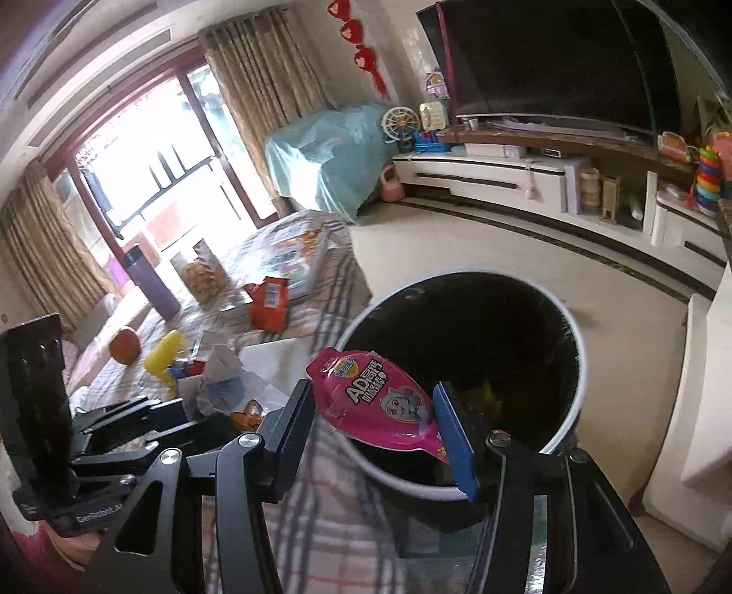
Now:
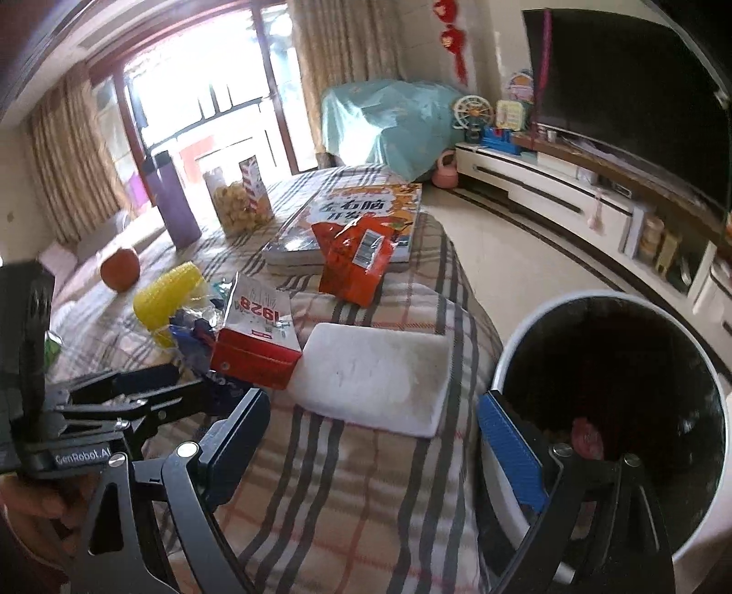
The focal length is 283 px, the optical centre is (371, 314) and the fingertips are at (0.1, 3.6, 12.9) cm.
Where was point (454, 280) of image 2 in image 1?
[339, 298]
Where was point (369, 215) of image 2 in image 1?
[284, 266]
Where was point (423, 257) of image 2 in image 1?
[323, 286]
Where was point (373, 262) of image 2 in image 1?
[278, 302]
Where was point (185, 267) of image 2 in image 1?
[172, 333]
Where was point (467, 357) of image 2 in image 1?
[329, 346]
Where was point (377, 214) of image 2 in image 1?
[290, 264]
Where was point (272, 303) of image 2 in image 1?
[223, 344]
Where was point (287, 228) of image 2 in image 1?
[234, 290]
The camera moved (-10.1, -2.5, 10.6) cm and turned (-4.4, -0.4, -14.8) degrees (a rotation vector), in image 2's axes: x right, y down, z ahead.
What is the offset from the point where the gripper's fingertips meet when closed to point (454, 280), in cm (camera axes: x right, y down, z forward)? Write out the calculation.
Same point in image 1: (339, 298)
Lens distortion: small
Without the rotation = (339, 298) rotated by (4.4, 0.4, 14.8) degrees = (349, 269)
Disparity in x = 349 - 454 = -105 px
Pixels from centre = 349 - 371 = -22 px
Depth = (focal length × move right - pixels from centre × move ahead) / disparity = (283 × (-10.1) - (-22) × 10.6) / (-105) = (-2858.3 - (-233.2)) / (-105) = -2625.1 / (-105) = 25.0 cm
Right of the camera ≈ 7.6 cm
Down from the camera ≈ -3.1 cm
From the fingertips = (right, down, depth) - fingertips = (7.6, -3.1, 25.0) - (0.1, 3.6, 12.9) = (7.5, -6.7, 12.1) cm
Would the fingertips close on that exact spot? no
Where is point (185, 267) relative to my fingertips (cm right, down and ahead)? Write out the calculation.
Same point in image 1: (172, 333)
Lens distortion: too large to triangulate
Depth ≈ 21.6 cm
Right of the camera ≈ -17.0 cm
Down from the camera ≈ -4.3 cm
From the fingertips = (right, down, depth) - fingertips = (-17.0, -4.3, 21.6) - (0.1, 3.6, 12.9) = (-17.1, -7.9, 8.7) cm
Would the fingertips close on that exact spot? no
